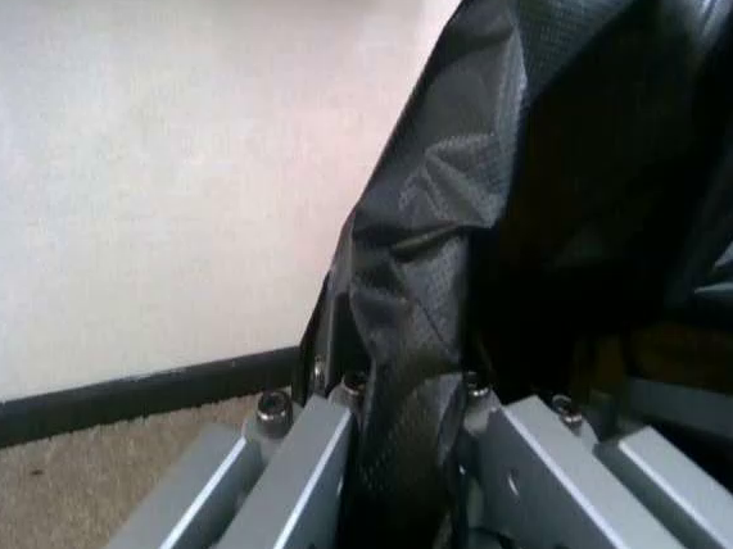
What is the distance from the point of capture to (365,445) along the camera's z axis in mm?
94

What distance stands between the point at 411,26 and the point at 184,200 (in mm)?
224

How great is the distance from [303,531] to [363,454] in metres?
0.03

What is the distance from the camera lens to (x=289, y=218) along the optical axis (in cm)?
41.5

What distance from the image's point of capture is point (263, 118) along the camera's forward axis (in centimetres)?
34.9

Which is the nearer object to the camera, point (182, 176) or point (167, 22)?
point (167, 22)

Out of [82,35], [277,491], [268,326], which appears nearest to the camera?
[277,491]

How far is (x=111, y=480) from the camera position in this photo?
436mm

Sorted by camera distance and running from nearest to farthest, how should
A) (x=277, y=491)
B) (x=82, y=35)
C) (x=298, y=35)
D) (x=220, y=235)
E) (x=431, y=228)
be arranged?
(x=277, y=491) → (x=431, y=228) → (x=82, y=35) → (x=298, y=35) → (x=220, y=235)

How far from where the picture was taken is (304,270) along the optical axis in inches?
18.15

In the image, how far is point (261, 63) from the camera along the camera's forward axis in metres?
0.32

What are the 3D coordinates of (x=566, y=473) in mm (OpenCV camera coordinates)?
(34, 25, 70)

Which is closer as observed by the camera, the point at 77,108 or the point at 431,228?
the point at 431,228

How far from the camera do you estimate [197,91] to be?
314 mm

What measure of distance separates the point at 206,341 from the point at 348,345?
398mm

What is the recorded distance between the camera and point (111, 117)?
0.30 meters

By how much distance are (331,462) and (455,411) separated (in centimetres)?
3.0

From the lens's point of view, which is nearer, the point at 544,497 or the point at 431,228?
the point at 544,497

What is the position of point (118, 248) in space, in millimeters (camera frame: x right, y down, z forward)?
(-219, -17, 358)

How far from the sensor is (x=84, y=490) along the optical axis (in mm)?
424

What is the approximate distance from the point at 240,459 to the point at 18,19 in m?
0.29

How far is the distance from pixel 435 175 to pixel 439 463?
0.163 feet

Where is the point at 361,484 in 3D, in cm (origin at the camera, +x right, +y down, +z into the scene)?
(-0.1, 3.6, 9.4)
